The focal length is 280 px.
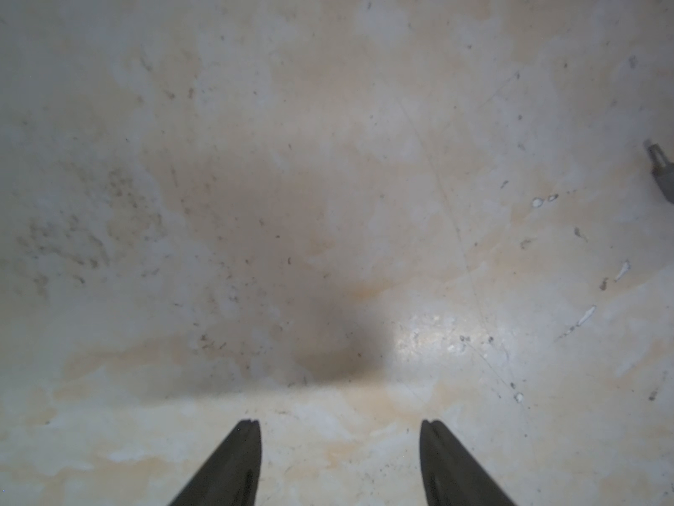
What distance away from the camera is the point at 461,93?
0.099m

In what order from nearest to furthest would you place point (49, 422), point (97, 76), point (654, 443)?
point (97, 76), point (49, 422), point (654, 443)

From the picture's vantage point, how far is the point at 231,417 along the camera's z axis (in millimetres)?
116

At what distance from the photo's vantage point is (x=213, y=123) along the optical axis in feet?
0.311

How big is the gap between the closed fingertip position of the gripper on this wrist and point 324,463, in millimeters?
46

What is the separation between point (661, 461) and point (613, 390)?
51mm

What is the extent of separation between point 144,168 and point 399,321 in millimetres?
107

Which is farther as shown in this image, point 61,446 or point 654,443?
point 654,443

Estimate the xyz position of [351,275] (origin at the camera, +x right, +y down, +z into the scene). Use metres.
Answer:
(0.005, 0.008, 0.108)

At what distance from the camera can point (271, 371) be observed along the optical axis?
0.372ft

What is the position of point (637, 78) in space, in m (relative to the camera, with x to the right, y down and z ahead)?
(0.103, -0.057, 0.103)

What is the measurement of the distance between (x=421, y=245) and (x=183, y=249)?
0.290ft

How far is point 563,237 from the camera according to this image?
0.112m

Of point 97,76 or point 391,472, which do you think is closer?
point 97,76

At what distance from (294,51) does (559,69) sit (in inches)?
3.53

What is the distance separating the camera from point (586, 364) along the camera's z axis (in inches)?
4.88

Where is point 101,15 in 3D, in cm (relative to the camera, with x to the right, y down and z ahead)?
(-7.2, -6.8, 8.6)

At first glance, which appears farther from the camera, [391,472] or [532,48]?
[391,472]

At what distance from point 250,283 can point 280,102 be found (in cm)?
6.0

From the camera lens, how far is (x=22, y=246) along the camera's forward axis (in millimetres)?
97

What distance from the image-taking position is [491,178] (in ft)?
0.346

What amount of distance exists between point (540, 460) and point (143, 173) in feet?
0.663

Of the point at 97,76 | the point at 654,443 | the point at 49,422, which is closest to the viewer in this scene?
the point at 97,76

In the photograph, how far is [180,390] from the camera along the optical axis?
0.112 m

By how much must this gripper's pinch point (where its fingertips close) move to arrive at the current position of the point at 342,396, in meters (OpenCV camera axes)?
(0.005, 0.004, 0.024)

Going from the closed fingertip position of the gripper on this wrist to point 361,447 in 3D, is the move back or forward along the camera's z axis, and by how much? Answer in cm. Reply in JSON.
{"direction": "forward", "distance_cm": 3.0}

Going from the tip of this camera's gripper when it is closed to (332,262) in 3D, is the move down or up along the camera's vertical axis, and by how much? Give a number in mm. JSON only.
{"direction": "up", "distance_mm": 50}
